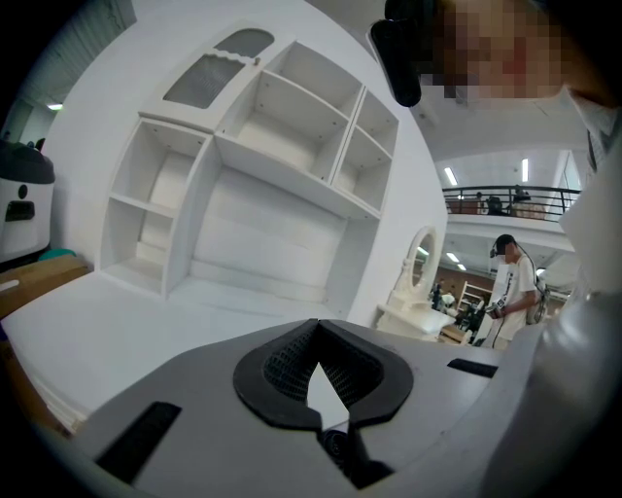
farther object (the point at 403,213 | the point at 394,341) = The point at 403,213.
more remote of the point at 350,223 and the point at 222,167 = The point at 350,223.
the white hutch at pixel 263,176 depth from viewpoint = 55.9 cm.
